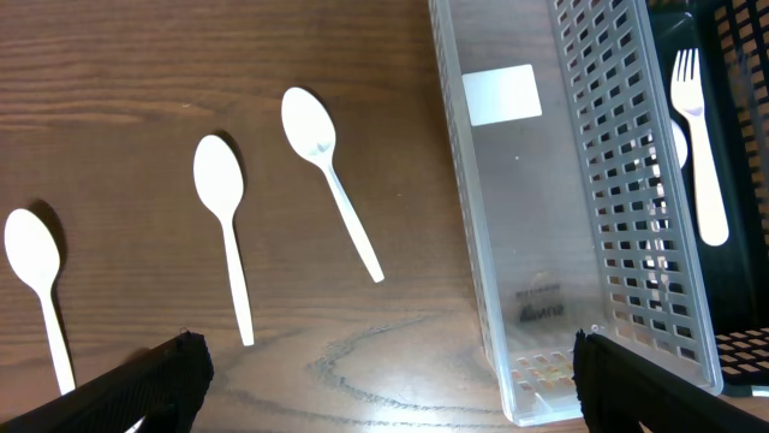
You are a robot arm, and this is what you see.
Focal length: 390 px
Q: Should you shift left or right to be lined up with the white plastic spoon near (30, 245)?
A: left
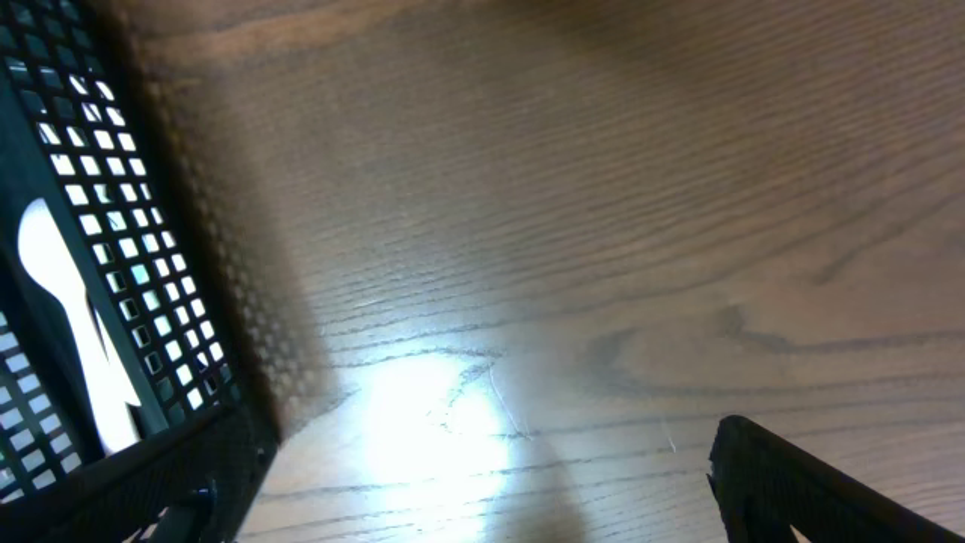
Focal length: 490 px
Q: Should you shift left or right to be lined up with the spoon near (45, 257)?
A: left
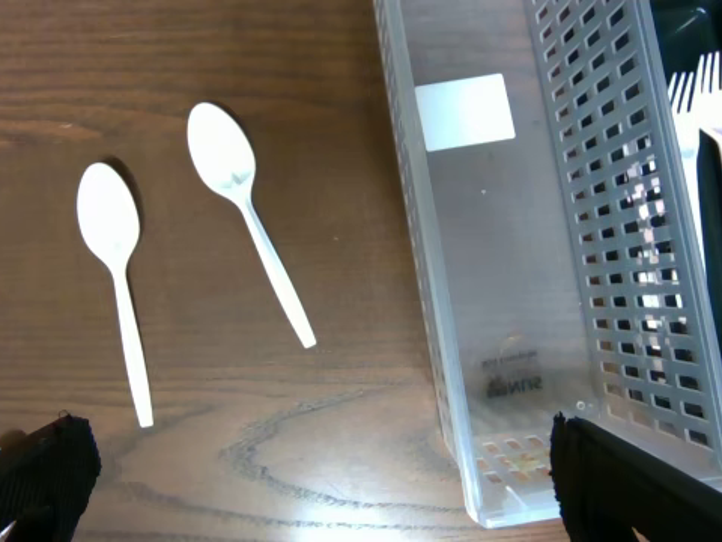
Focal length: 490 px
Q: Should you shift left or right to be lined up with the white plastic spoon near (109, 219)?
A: left
